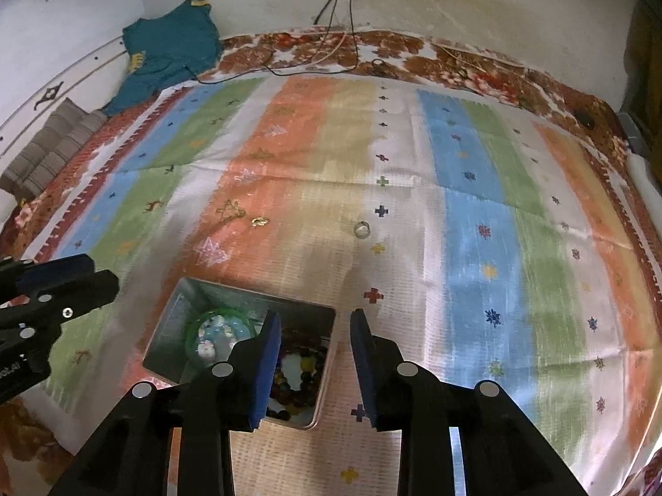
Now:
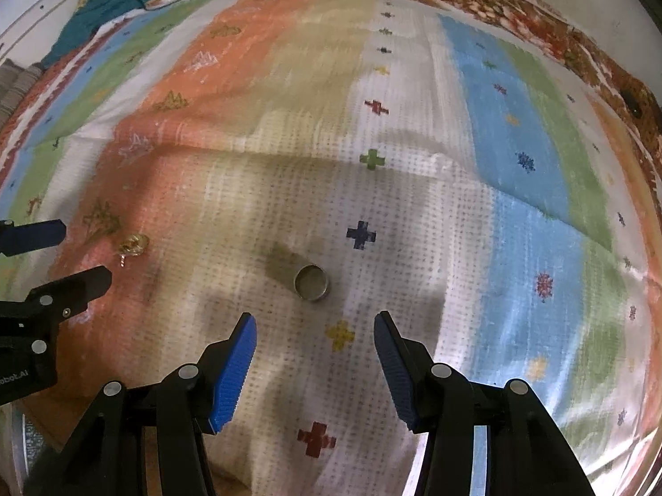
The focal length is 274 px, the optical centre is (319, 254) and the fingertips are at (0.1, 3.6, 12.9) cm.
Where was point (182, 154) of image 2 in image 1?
[283, 181]
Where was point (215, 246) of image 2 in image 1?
[311, 219]
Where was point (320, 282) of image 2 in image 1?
[366, 229]
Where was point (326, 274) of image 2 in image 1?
[369, 225]
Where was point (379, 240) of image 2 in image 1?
[390, 212]
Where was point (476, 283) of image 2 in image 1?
[440, 228]
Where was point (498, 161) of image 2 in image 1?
[451, 176]
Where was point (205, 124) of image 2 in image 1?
[293, 167]
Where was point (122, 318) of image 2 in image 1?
[255, 255]
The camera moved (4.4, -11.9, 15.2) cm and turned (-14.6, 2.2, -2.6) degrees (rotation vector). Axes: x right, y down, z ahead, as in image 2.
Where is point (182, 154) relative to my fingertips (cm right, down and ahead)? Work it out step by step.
In image 1: (283, 181)
Lens distortion: too large to triangulate
Estimated depth ≈ 17.3 cm
Right of the camera ≈ -10.0 cm
Down from the camera ≈ -7.3 cm
Offset = (right, down, depth) − fingertips = (-10.0, -7.3, 17.3) − (0.1, 3.6, 12.9) = (-10.1, -10.9, 4.4) cm
Between the fingers? no
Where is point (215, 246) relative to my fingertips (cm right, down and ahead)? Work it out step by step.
In image 1: (311, 219)
Lens distortion: small
With the camera's turn undone = (311, 219) rotated by (14.6, -2.2, 2.6) degrees = (303, 143)
Shift in y = 143 − 246 = -103 px
Pixels from centre = 143 − 254 = -111 px
Depth = (focal length × move down − pixels from centre × move ahead) ÷ shift = (274 × (-11.9) − (-111) × 15.2) ÷ (-103) = (-3260.6 − (-1687.2)) ÷ (-103) = -1573.4 ÷ (-103) = 15.3 cm
Right of the camera ≈ -6.1 cm
Down from the camera ≈ -0.4 cm
Offset = (right, down, depth) − fingertips = (-6.1, -0.4, 15.3) − (0.1, 3.6, 12.9) = (-6.2, -4.0, 2.4) cm
Between the fingers? no
